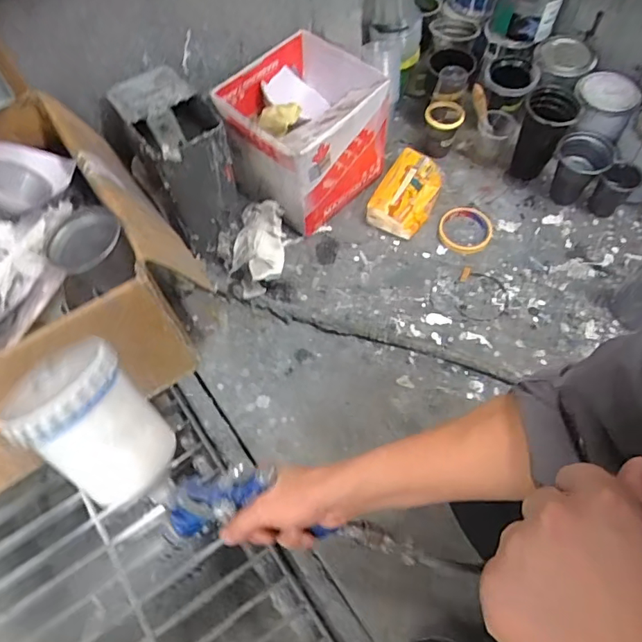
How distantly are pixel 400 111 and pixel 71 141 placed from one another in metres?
0.69

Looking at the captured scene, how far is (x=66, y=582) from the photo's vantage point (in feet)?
2.18

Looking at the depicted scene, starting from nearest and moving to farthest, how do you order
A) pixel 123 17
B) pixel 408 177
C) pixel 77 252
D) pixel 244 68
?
pixel 77 252 < pixel 123 17 < pixel 244 68 < pixel 408 177

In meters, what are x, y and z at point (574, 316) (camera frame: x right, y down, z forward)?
(0.418, -0.007, 0.846)

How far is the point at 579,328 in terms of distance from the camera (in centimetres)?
83.2

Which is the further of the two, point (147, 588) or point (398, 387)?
point (398, 387)

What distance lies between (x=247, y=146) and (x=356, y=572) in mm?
650

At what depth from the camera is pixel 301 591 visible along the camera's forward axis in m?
0.66

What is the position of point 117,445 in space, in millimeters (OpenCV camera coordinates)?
(-163, 100, 411)

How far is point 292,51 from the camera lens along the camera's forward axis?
891 mm

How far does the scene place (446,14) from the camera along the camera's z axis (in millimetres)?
977

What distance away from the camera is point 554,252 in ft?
2.98

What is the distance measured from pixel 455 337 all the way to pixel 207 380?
400 mm

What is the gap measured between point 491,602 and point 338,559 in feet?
1.55

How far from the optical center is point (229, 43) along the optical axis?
82.8 cm

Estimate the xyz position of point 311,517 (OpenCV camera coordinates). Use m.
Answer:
(-0.008, 0.177, 0.462)

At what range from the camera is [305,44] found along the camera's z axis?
87.6 cm

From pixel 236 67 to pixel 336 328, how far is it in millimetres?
476

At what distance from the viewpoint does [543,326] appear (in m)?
0.84

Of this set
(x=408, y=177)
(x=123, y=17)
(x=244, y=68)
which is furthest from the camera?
(x=408, y=177)

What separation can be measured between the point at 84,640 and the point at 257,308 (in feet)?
1.68

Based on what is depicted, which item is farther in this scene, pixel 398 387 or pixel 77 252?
pixel 398 387
